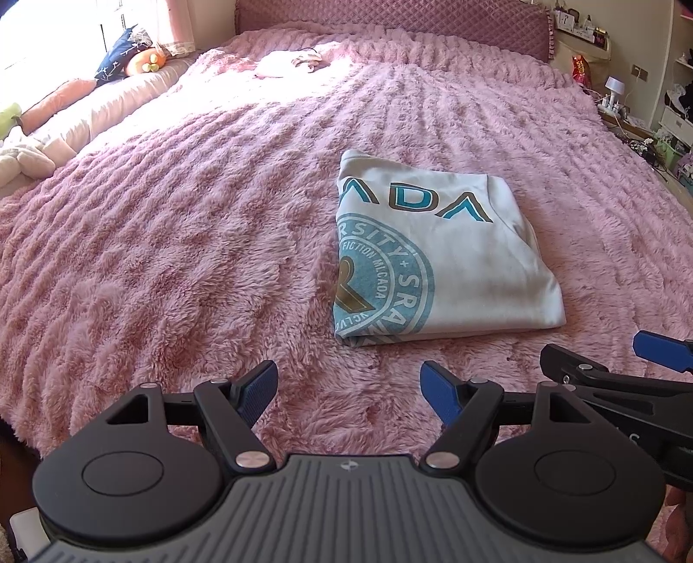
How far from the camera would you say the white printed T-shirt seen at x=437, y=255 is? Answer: Around 0.333 m
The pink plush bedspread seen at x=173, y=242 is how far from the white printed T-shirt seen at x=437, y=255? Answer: Around 0.344 m
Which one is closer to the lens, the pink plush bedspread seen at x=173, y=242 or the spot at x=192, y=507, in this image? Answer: The spot at x=192, y=507
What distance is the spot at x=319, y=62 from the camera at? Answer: Around 1.284 m
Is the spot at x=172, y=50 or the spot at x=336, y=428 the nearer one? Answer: The spot at x=336, y=428
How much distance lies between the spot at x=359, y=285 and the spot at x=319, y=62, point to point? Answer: Around 1.462 m
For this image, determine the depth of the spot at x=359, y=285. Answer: Around 0.321 m
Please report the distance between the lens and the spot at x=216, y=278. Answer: Around 0.348 m
